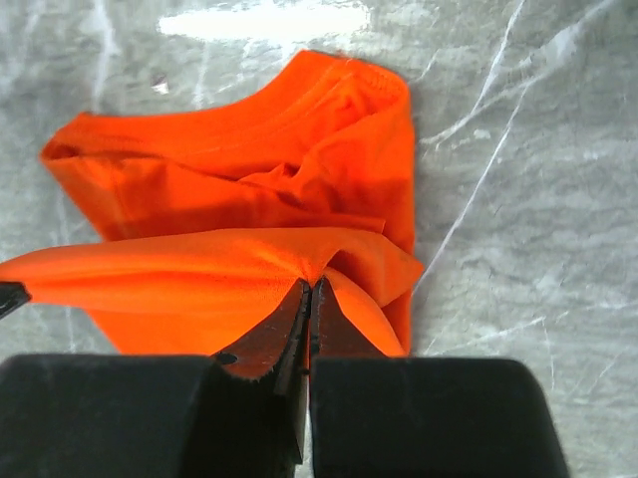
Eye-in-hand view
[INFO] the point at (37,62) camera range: 27 centimeters
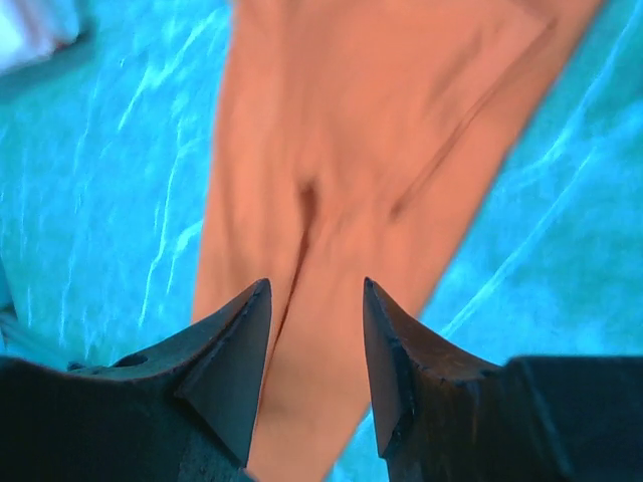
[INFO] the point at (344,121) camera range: 29 centimeters
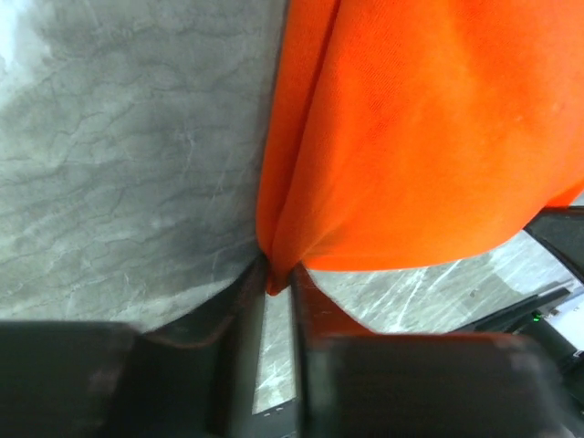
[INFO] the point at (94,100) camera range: 8 centimeters
